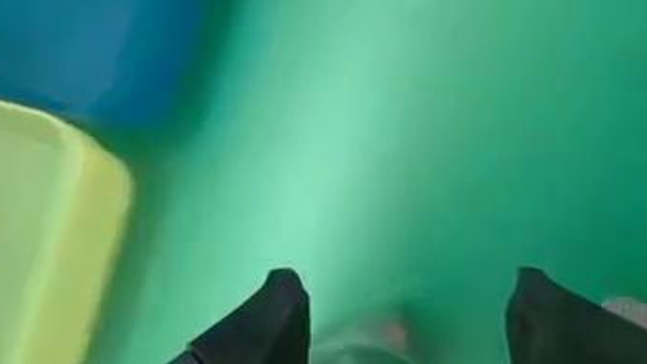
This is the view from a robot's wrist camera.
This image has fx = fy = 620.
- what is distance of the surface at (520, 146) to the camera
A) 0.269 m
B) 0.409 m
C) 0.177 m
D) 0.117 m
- A)
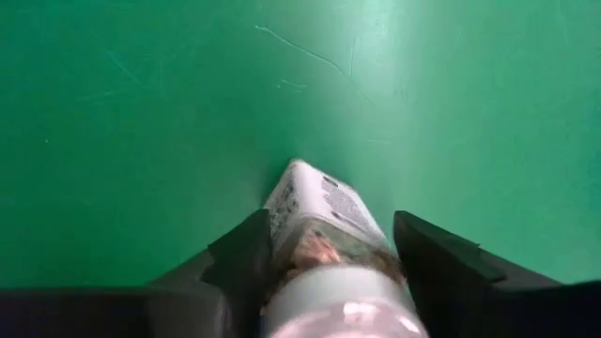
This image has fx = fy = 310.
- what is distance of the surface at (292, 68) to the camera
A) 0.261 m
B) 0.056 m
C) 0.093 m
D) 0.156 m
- D)
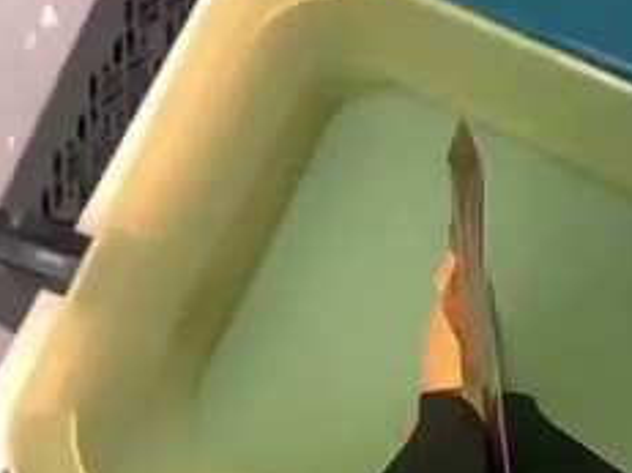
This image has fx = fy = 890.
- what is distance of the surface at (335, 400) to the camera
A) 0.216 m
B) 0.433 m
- A)
